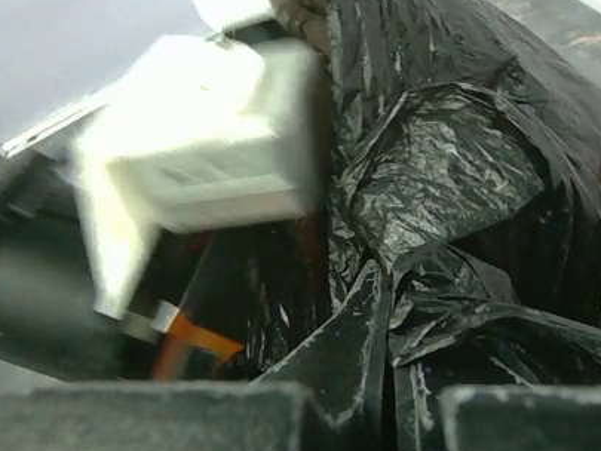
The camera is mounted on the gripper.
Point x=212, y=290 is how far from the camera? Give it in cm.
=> about 16.7 centimetres
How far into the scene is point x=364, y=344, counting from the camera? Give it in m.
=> about 0.093 metres
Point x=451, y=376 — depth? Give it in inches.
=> about 3.2 inches
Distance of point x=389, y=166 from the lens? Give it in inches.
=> about 4.9 inches
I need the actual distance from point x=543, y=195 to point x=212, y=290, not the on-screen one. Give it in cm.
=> about 8.7 centimetres
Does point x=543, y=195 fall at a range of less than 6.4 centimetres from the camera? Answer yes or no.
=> no
